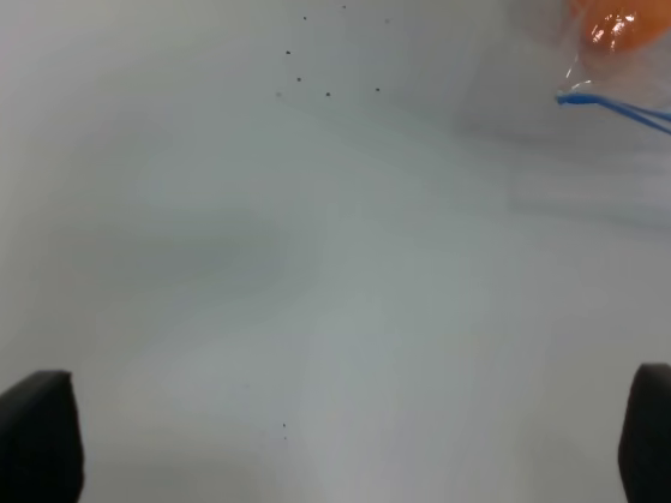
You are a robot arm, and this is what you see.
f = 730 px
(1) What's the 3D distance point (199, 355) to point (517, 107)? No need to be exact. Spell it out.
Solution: Twenty-seven centimetres
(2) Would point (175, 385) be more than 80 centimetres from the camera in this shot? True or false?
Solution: False
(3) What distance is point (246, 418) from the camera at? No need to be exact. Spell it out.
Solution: Thirty-nine centimetres
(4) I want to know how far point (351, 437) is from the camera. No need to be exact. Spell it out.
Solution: Thirty-eight centimetres
